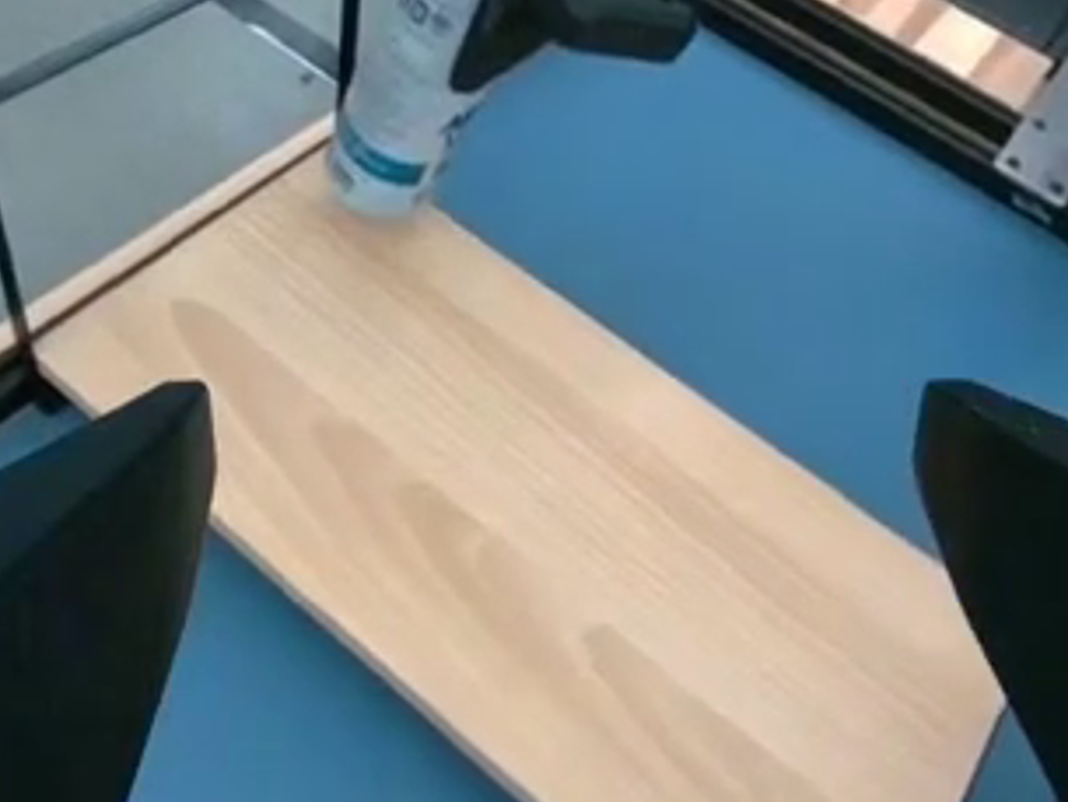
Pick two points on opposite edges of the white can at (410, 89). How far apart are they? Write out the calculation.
Actual size ≈ 5.9 cm
Opposite edges: (354, 60), (465, 119)
Size in the image = √((465 − 354)² + (119 − 60)²) = 126 px
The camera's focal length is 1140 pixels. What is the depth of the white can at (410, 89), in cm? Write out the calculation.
Distance = focal length × actual size ÷ size in the image = 1140 × 5.9 ÷ 126 = 53.4 cm
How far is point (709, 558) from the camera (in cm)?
48.4
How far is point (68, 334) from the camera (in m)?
0.502
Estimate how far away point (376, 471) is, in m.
0.485
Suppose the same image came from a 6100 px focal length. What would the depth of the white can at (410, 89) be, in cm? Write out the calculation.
Distance = focal length × actual size ÷ size in the image = 6100 × 5.9 ÷ 126 = 285.6 cm
